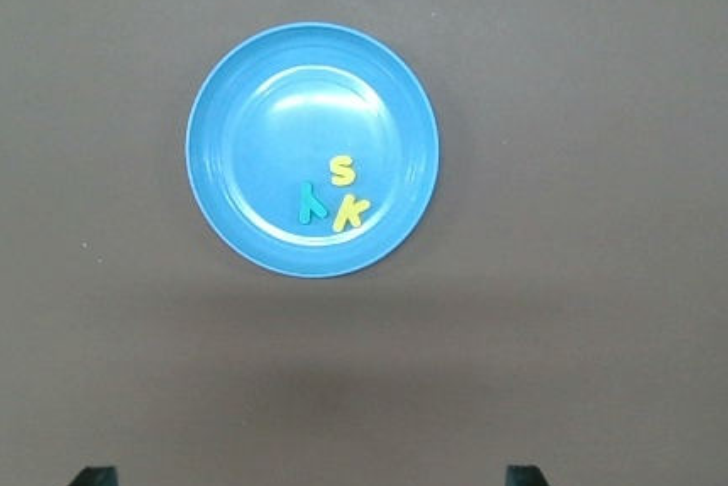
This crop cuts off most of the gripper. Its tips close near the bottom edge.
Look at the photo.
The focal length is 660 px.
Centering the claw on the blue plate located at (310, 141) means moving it 3 centimetres to the left and 10 centimetres up.
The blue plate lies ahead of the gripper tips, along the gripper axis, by 37 centimetres.
